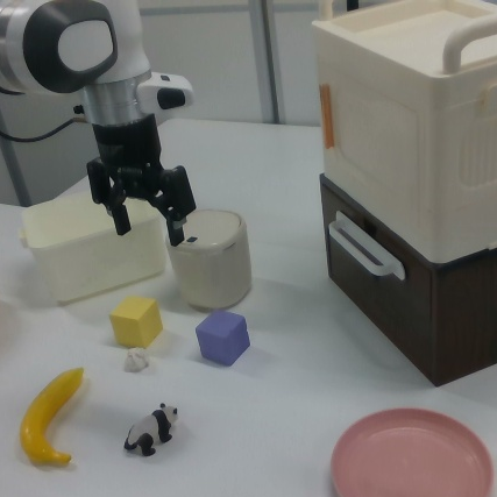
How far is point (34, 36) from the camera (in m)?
0.680
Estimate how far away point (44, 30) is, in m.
0.682
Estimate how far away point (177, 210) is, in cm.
85.8
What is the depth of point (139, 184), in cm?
86.1
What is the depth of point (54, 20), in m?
0.685
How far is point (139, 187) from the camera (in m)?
0.865
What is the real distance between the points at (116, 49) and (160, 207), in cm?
19.6
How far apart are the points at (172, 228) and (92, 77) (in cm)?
21.7
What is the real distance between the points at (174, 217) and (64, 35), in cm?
25.8
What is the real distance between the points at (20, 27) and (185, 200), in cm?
27.8
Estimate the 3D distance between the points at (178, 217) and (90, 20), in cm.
25.1
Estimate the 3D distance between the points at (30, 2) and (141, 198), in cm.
26.8
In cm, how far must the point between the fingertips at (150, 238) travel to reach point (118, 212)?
5.5
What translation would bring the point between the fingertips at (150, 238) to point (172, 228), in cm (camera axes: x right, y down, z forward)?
3.4, -0.9, -4.4
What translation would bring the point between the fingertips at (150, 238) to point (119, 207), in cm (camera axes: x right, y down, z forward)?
-4.2, -4.0, 0.3
